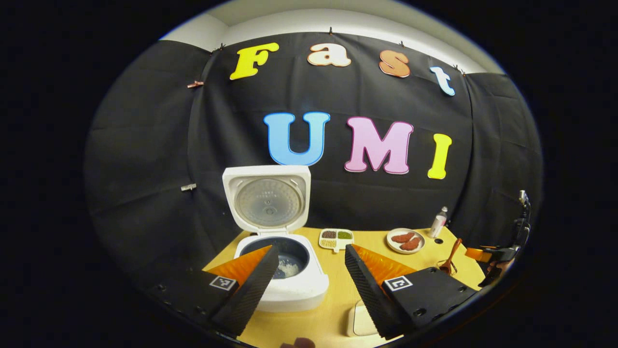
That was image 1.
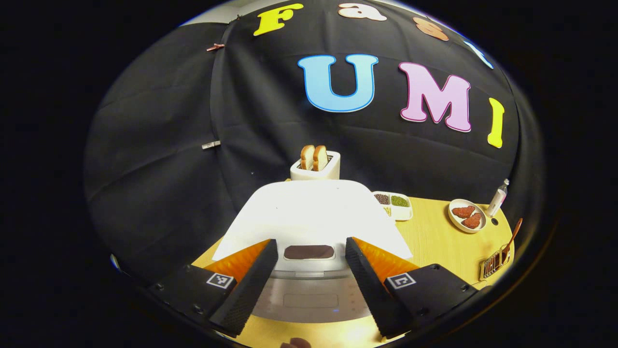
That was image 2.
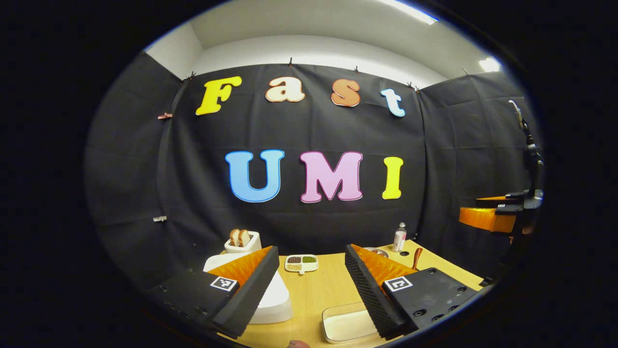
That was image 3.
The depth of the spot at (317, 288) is 432 mm.
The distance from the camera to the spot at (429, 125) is 790 mm.
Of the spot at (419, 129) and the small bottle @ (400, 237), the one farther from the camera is the spot at (419, 129).
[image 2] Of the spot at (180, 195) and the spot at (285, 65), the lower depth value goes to the spot at (285, 65).
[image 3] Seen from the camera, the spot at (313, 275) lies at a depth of 532 mm.
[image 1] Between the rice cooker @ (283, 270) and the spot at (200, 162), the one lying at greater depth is the spot at (200, 162).
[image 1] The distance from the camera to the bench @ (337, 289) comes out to 350 mm.
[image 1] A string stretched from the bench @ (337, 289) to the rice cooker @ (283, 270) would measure 190 mm.
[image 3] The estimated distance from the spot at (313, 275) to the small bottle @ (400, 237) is 474 mm.
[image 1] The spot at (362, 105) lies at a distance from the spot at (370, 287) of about 770 mm.
